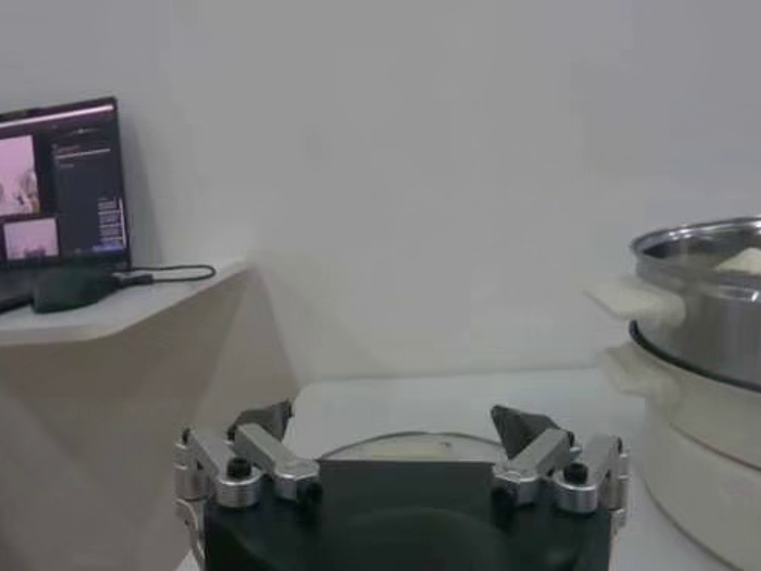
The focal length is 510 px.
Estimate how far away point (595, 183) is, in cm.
68.4
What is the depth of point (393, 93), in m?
0.71
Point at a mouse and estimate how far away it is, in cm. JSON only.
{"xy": [69, 287], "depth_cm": 54.1}
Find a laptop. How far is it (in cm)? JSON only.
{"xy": [24, 166], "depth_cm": 79.7}
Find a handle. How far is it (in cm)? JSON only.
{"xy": [631, 300], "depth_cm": 36.6}
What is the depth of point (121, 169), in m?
0.77
